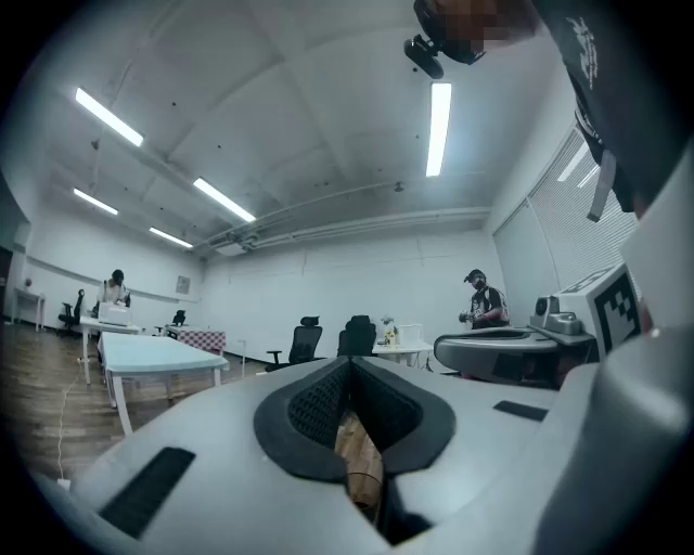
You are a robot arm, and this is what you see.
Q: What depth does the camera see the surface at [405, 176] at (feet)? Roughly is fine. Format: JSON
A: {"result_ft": 9}
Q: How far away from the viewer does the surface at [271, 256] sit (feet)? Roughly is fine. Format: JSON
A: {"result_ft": 13}
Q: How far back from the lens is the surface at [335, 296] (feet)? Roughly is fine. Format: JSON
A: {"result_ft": 10}
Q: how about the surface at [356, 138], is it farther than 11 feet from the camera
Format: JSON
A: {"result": false}
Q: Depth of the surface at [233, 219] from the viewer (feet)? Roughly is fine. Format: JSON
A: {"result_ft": 11}
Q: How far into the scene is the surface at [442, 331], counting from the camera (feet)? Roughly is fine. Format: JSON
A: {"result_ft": 8}
